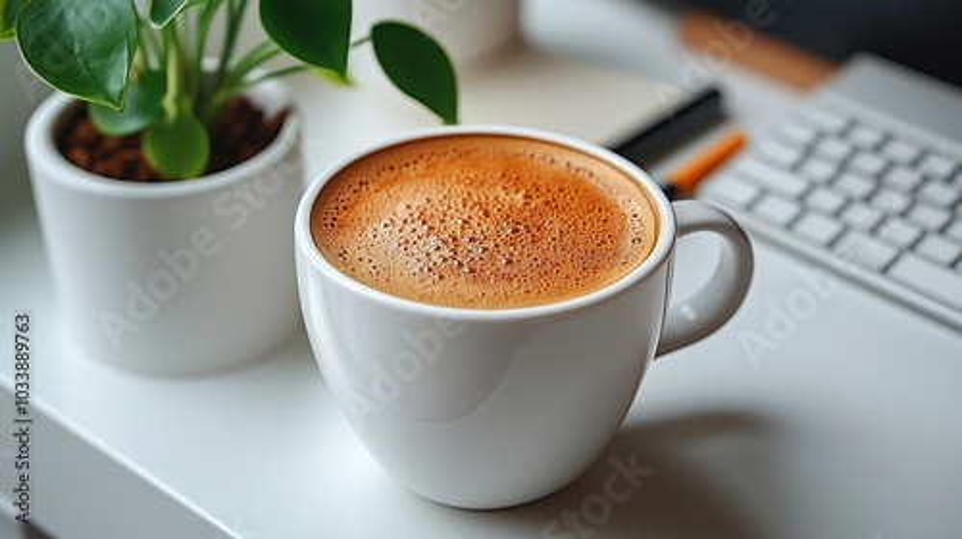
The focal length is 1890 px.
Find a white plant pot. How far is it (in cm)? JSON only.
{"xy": [172, 251], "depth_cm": 51.9}
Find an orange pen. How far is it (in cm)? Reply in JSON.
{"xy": [703, 164], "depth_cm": 62.5}
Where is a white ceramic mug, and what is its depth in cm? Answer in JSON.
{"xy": [506, 360], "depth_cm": 45.2}
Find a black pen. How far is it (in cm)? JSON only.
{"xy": [674, 128], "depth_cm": 64.0}
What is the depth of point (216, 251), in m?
0.525
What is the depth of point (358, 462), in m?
0.514
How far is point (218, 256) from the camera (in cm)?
52.6
